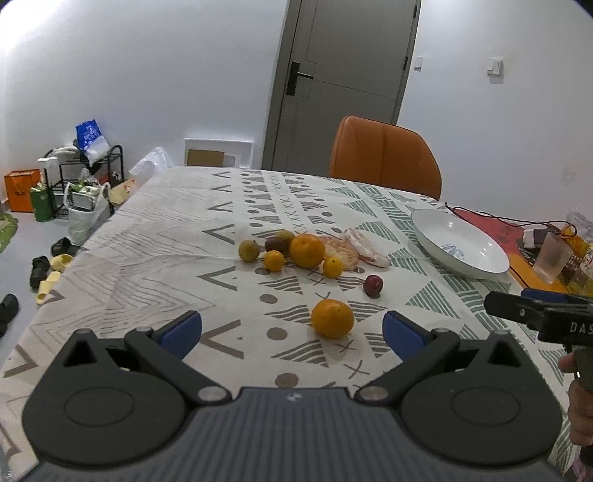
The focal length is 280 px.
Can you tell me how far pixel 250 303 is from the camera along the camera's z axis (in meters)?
0.267

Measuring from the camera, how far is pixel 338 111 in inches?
65.52

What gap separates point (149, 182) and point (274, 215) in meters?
0.273

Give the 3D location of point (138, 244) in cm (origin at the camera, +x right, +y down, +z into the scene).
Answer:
(-19.7, -0.3, 31.0)

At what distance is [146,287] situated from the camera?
0.833 feet

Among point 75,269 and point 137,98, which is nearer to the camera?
point 75,269

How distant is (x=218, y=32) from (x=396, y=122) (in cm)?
136.0

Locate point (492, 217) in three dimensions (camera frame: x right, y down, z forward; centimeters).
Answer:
(65.4, -9.9, 73.2)

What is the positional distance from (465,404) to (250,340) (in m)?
0.202

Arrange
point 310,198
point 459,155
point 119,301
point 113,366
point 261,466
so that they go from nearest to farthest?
point 261,466
point 113,366
point 119,301
point 310,198
point 459,155

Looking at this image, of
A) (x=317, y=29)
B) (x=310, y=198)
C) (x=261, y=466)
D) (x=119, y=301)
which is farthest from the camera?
(x=317, y=29)

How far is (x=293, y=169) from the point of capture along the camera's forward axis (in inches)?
72.71

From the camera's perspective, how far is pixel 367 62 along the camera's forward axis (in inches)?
58.64

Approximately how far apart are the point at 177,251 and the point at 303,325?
0.175 meters

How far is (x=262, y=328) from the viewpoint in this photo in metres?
0.242

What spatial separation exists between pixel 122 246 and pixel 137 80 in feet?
5.555

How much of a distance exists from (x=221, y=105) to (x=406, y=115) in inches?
48.31

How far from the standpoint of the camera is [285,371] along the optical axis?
0.208 metres

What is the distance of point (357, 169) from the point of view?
0.861 m

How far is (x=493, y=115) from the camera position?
896 millimetres

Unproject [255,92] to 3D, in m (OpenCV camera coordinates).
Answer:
(-0.245, -0.979, 1.535)

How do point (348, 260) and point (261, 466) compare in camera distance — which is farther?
point (348, 260)

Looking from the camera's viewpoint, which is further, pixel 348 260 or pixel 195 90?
pixel 195 90
